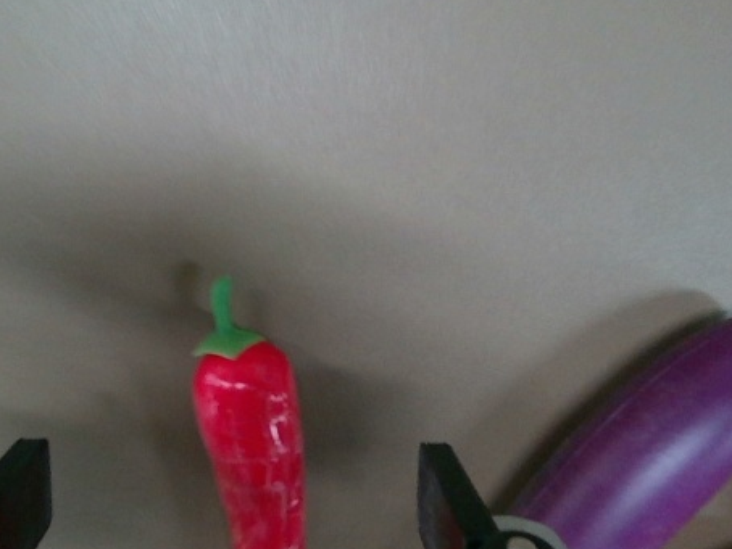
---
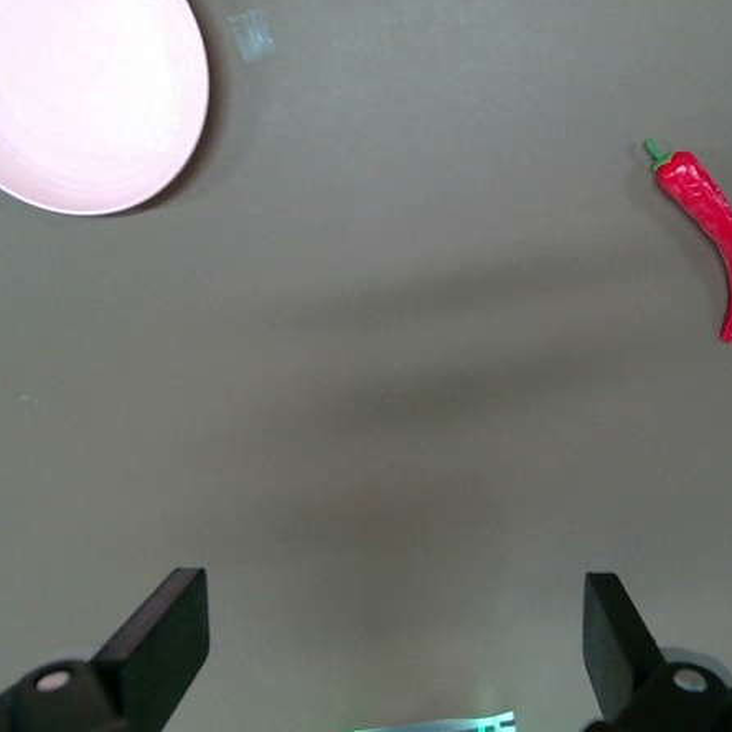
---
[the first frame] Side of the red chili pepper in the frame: left.
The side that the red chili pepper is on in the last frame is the right.
